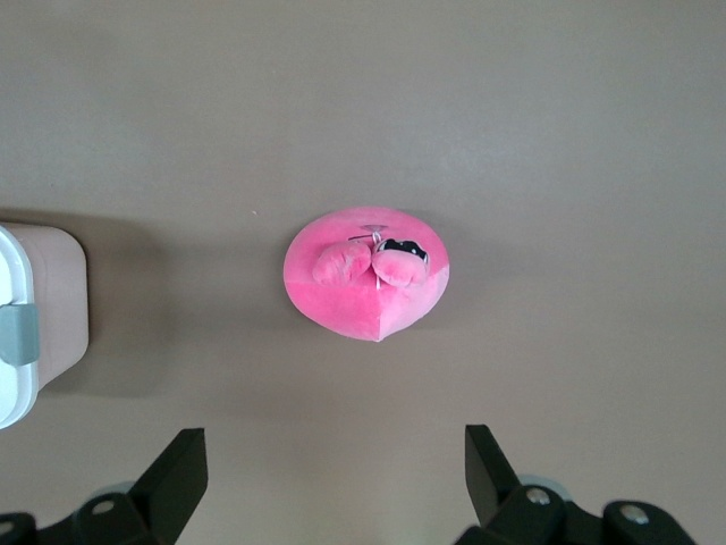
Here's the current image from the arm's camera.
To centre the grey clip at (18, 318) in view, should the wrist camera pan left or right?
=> Left
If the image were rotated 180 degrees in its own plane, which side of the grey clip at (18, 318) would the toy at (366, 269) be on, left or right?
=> Left
